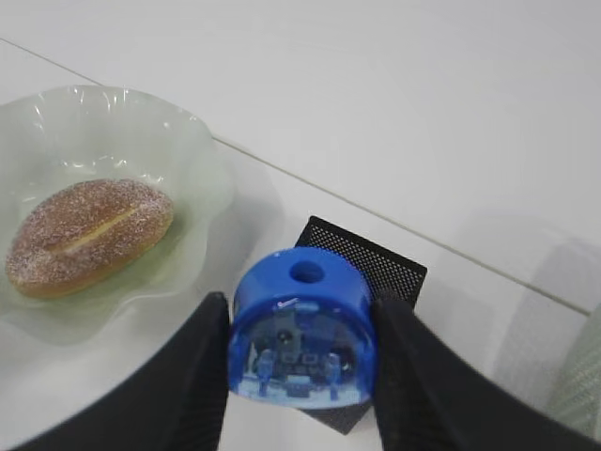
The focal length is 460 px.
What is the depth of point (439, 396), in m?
0.07
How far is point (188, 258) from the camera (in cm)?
32.3
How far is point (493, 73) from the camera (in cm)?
53.8
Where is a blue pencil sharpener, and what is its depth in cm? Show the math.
Location: (301, 351)
Edges: (302, 247), (302, 408)
Size in pixels = 408 − 247 = 161 px
True size ≈ 4.0 cm
Depth = focal length × true size / size in pixels = 460 × 4.0 / 161 = 11.4 cm
